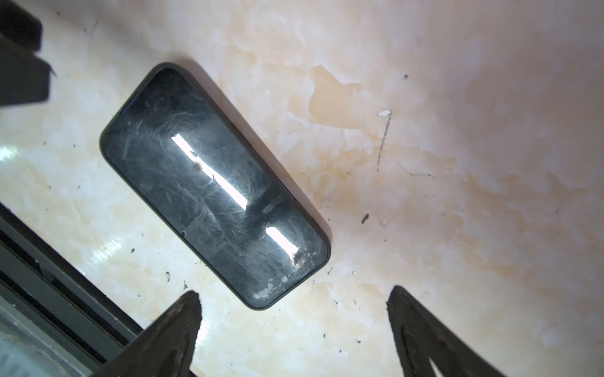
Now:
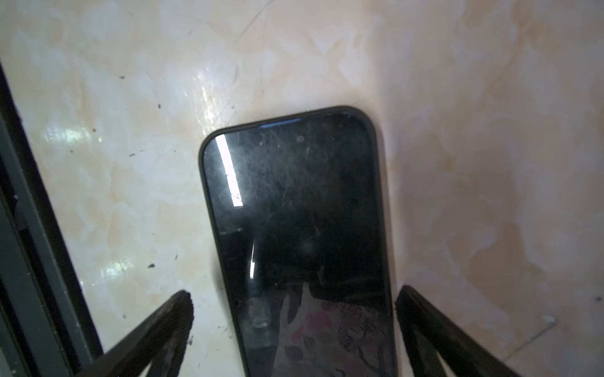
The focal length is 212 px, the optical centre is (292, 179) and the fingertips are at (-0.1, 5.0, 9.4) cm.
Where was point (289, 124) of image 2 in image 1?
[136, 100]
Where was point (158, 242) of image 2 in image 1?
[126, 232]
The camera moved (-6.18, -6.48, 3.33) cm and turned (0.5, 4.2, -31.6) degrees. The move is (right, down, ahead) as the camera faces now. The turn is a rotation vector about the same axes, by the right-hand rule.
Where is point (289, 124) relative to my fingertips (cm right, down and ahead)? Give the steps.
In image 1: (136, 100)
Lens distortion: small
Without the rotation = (136, 100) rotated by (-0.5, -4.2, 31.6) degrees = (181, 21)
Disparity in x = 181 − 289 = -108 px
Pixels from centre = 181 − 292 = -111 px
Depth = (focal length × move right − pixels from centre × move ahead) ÷ disparity = (212 × (-6.18) − (-111) × 3.33) ÷ (-108) = (-1310.16 − (-369.63)) ÷ (-108) = -940.53 ÷ (-108) = 8.7 cm
Right of the camera ≈ -0.1 cm
Down from the camera ≈ -2.1 cm
Offset = (right, down, depth) − fingertips = (-0.1, -2.1, 8.7) − (-0.1, 5.0, 9.4) = (0.0, -7.1, -0.7) cm
Between the fingers? no
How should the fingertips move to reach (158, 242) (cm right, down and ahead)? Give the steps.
In image 1: (126, 232)
Lens distortion: small
Without the rotation = (126, 232) rotated by (-0.5, -4.2, 31.6) degrees = (96, 132)
Disparity in y = 132 − 242 = -110 px
Pixels from centre = 132 − 179 = -47 px
Depth = (focal length × move down − pixels from centre × move ahead) ÷ disparity = (212 × (-6.48) − (-47) × 3.33) ÷ (-110) = (-1373.76 − (-156.51)) ÷ (-110) = -1217.25 ÷ (-110) = 11.1 cm
Right of the camera ≈ -7.1 cm
Down from the camera ≈ 3.1 cm
Offset = (right, down, depth) − fingertips = (-7.1, 3.1, 11.1) − (-0.1, 5.0, 9.4) = (-7.0, -1.9, 1.7) cm
Between the fingers? no
